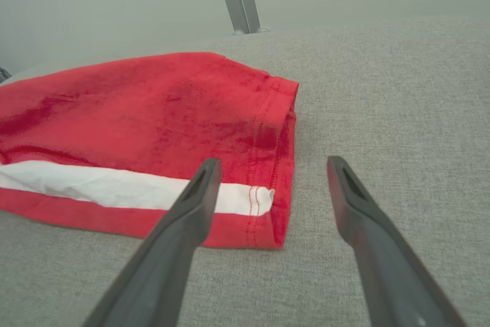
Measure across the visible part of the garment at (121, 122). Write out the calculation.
Actual size: about 12.5 cm
Endpoints: (106, 232), (130, 59)
Apparent size = sqrt((130 - 106)^2 + (232 - 59)^2) = 175 px
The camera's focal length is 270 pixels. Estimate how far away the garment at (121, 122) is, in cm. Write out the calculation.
Distance from the camera = focal length * actual size / apparent size = 270 * 12.5 / 175 = 19.3 cm
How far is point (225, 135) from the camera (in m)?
0.185
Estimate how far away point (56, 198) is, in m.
0.194
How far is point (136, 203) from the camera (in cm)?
18.1
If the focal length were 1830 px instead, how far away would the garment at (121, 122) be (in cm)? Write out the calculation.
Distance from the camera = focal length * actual size / apparent size = 1830 * 12.5 / 175 = 130.7 cm
